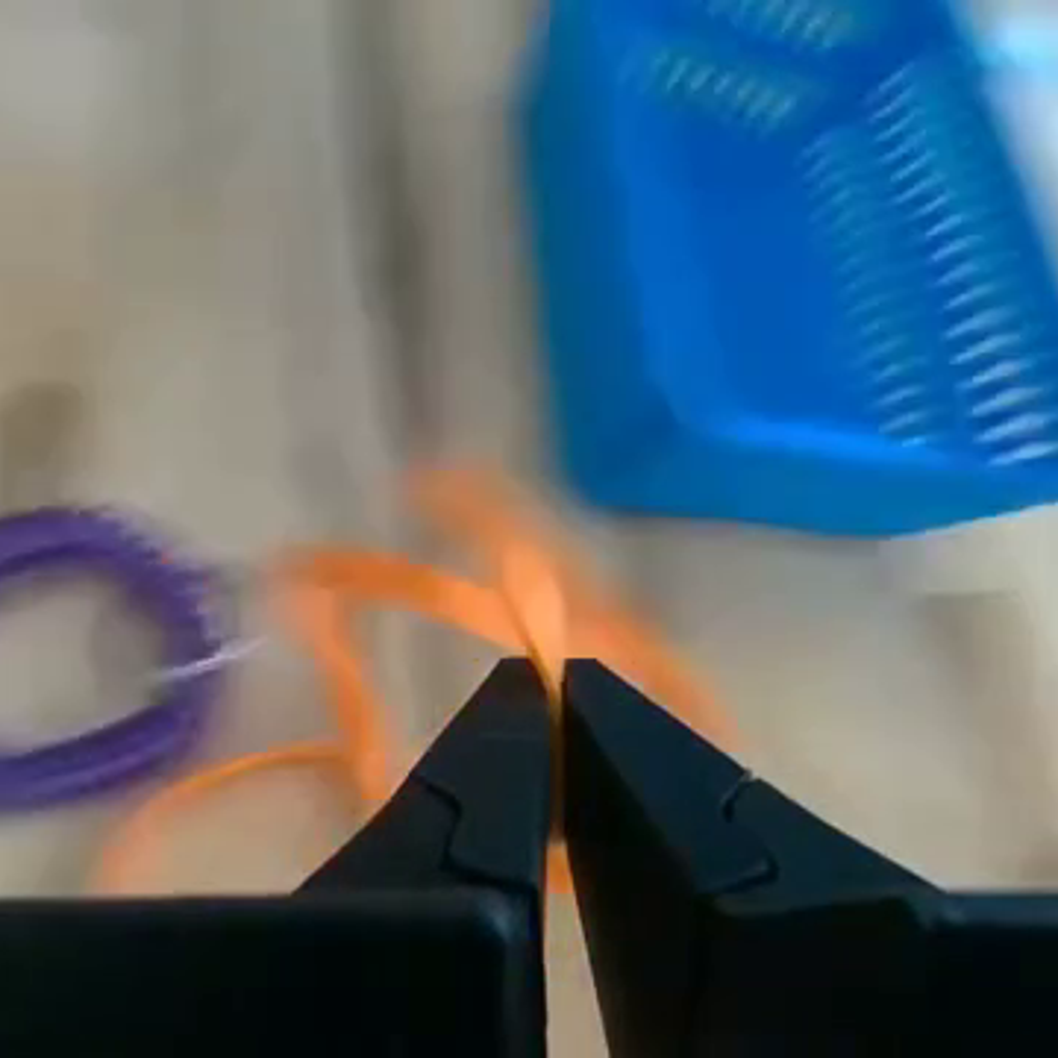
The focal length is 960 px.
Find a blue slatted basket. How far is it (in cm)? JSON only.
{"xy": [806, 265], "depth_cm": 26.7}
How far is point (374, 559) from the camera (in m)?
0.181
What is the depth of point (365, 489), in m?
0.187
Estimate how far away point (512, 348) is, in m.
0.217
